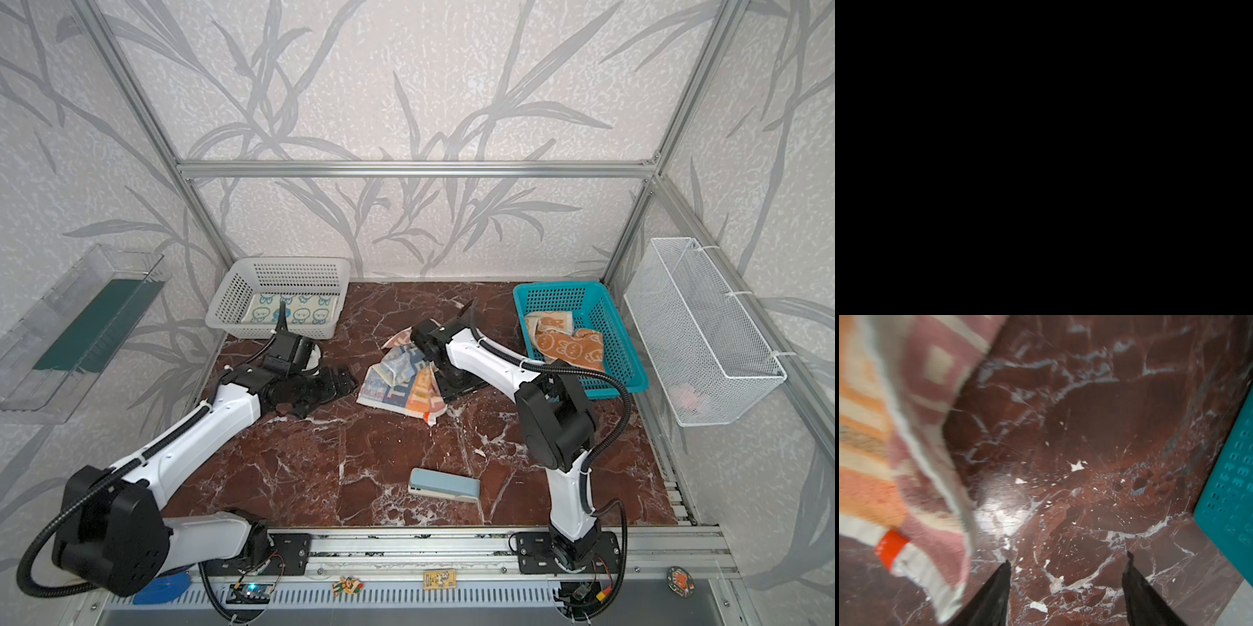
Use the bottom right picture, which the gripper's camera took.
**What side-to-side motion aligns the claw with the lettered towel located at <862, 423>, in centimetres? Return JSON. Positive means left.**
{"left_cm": 11}

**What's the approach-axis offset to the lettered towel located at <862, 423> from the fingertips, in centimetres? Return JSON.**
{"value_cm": 4}

